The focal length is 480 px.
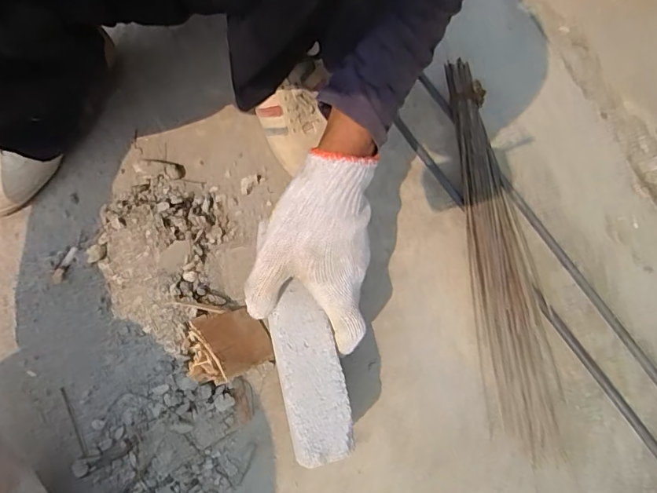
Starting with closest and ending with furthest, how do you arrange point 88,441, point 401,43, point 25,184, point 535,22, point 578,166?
point 401,43 → point 88,441 → point 25,184 → point 578,166 → point 535,22

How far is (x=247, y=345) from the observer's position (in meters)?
0.446

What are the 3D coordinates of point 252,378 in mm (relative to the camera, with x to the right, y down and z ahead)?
(-72, 126, 455)

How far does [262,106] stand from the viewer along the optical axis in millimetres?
516

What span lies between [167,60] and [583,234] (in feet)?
1.733

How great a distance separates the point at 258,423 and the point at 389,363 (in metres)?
0.137

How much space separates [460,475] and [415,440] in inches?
1.94

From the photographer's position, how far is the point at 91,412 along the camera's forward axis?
1.453 feet

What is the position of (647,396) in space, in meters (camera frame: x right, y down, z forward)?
(0.310, 0.146, 0.464)

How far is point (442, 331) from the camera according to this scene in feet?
1.573

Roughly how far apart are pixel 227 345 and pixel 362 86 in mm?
253

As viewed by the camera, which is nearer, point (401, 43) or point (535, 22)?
point (401, 43)

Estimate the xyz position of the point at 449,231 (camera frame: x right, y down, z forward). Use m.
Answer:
(0.131, -0.016, 0.520)

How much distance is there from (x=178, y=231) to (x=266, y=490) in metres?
0.256

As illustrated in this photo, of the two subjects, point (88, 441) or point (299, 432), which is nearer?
point (299, 432)

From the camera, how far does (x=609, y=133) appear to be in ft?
1.871

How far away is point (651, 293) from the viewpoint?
0.495 m

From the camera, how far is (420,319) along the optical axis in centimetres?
48.6

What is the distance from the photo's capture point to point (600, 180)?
544mm

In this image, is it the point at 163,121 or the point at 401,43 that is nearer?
the point at 401,43

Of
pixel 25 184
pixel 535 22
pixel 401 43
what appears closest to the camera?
pixel 401 43

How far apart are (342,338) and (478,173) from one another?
0.234m

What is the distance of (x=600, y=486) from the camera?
0.434 m
